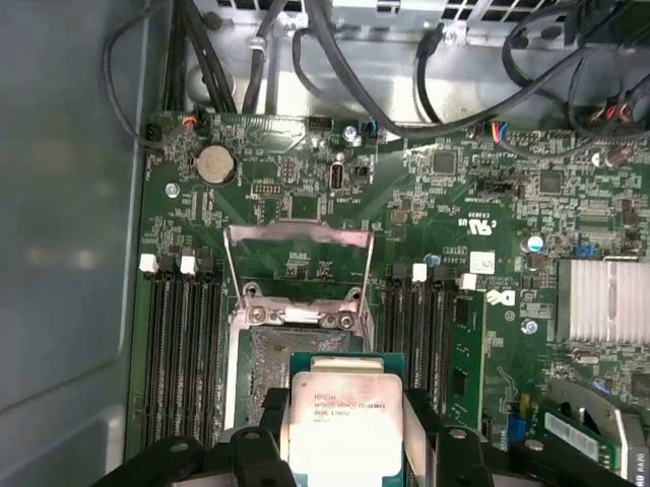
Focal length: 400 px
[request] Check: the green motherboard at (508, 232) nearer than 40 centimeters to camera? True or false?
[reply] True.
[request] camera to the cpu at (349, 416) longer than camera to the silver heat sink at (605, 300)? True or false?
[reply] False.
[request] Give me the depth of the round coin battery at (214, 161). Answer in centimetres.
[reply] 21.3 centimeters.
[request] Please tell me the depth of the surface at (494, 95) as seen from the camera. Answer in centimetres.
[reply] 23.2 centimeters.
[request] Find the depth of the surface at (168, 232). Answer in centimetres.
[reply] 21.7 centimeters.
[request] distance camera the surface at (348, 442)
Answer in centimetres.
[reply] 15.4 centimeters.
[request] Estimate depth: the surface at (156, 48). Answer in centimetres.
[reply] 22.6 centimeters.
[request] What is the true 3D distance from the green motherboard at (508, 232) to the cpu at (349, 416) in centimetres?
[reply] 13.0 centimeters.
